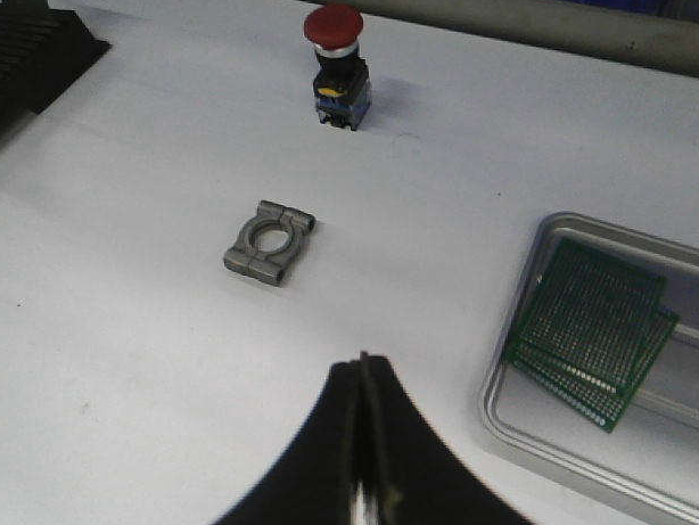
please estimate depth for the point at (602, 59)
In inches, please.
17.0 in
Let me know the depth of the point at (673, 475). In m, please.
0.264 m
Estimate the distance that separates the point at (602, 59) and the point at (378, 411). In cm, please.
43.1 cm
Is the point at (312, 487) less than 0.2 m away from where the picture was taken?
yes
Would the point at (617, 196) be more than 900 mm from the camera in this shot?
no
